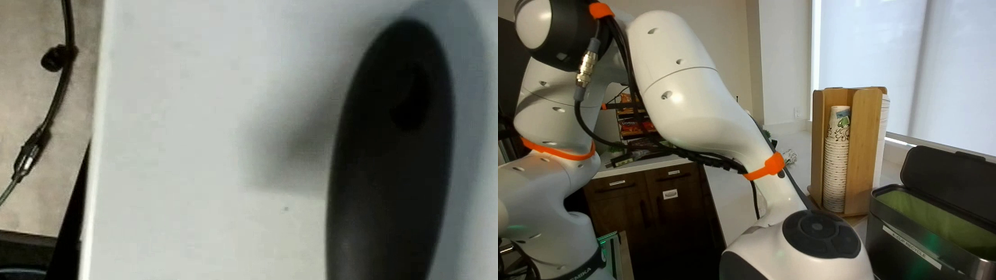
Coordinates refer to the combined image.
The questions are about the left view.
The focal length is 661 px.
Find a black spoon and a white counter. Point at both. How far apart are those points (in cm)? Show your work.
Black spoon: at (390, 199), depth ≈ 15.6 cm
White counter: at (213, 138), depth ≈ 16.7 cm
Offset across the image ≈ 4.5 cm
Depth offset = 16.7 - 15.6 = 1.1 cm
Total distance = √(offset across the image² + depth offset²) = √(4.5² + 1.1²) = 4.6 cm
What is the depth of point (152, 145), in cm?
16.6
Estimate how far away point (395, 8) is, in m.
0.15
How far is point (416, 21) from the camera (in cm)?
15.1
